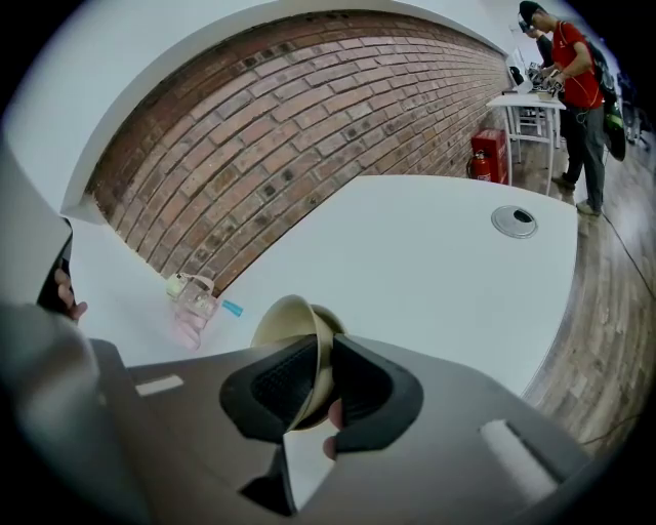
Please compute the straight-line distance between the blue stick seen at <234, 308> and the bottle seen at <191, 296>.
17.9 cm
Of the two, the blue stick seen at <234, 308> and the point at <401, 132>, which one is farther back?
the point at <401, 132>
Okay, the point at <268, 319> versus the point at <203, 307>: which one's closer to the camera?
the point at <268, 319>
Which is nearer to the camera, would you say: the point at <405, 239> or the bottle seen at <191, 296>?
the point at <405, 239>
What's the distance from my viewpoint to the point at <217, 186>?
39.4 cm
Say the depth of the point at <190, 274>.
45.6 cm
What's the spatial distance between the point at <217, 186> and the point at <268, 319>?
47.2 cm
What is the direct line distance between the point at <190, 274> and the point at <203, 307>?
14.9 cm
